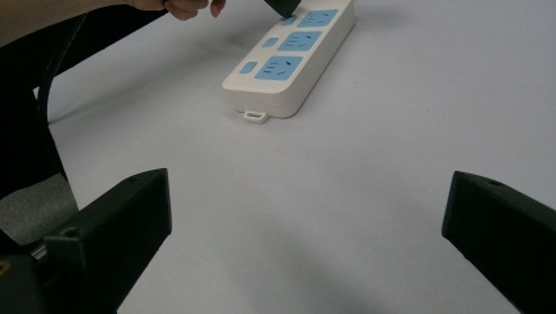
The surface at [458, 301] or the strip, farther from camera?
the strip
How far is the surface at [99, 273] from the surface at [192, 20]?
50.1 centimetres
